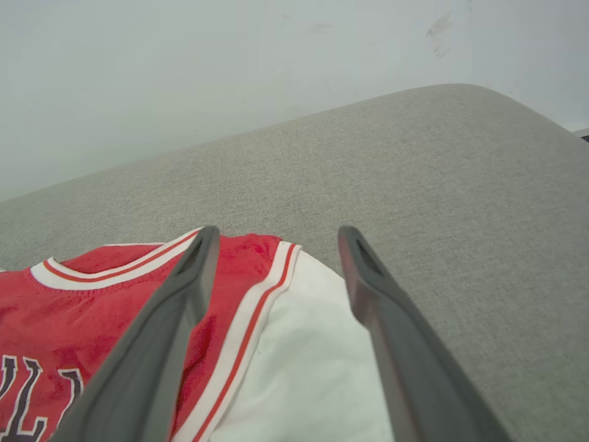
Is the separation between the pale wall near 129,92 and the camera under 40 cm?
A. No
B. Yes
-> A
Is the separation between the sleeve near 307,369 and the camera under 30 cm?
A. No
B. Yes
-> B
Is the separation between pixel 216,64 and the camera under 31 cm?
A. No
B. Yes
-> A
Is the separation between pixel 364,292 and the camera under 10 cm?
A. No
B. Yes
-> B
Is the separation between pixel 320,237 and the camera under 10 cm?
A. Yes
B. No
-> B
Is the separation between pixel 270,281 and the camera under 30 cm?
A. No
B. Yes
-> B
